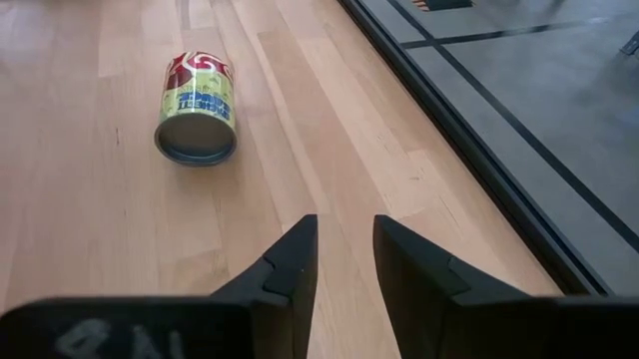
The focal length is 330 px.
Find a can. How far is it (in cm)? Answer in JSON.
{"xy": [196, 138], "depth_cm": 27.1}
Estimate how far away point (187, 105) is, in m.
0.250
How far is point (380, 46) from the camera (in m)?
0.421
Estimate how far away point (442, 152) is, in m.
0.327
